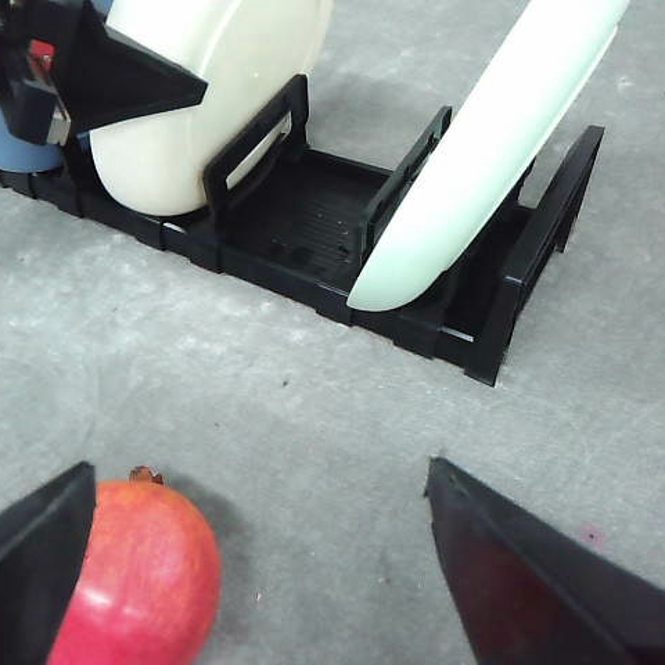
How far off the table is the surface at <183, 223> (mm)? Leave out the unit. 23
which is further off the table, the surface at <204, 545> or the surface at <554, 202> surface at <554, 202>
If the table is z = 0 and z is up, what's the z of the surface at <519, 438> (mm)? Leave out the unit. 0
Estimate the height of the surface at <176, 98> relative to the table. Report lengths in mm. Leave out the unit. 121
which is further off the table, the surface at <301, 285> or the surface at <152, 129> surface at <152, 129>
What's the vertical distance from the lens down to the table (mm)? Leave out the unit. 285
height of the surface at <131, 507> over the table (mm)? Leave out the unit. 61
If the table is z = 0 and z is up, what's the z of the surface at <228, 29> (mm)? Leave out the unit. 137
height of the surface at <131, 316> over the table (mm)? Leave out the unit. 0
